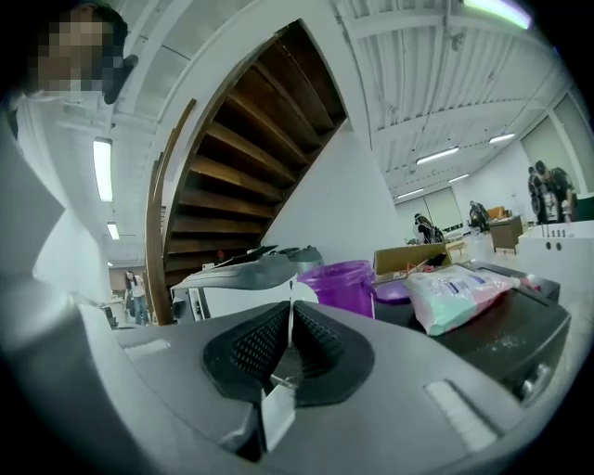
Need depth of the point at x=176, y=247 from the camera. (Unit: metres) -> 1.12 m
Estimate the distance from the camera to the point at x=321, y=198. (Unit: metres) -> 1.62 m
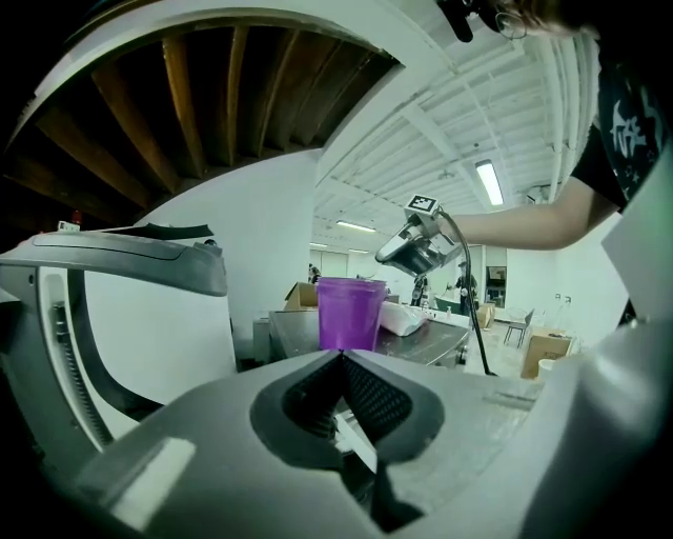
Need depth of the point at x=323, y=192 from the camera. (Unit: metres) -> 2.67 m
Estimate the distance from the camera to the point at x=350, y=214. (Unit: metres) -> 3.78 m
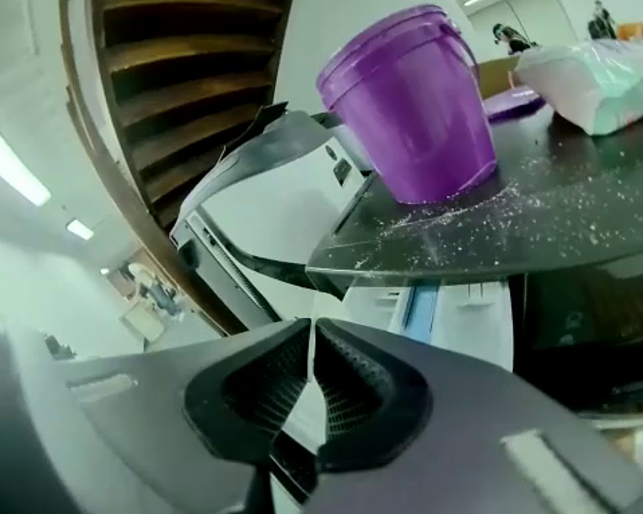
Need depth of the point at x=290, y=54 from the camera. (Unit: metres) -> 1.02 m
Estimate the distance from the camera to the point at x=259, y=152. (Unit: metres) -> 0.41 m
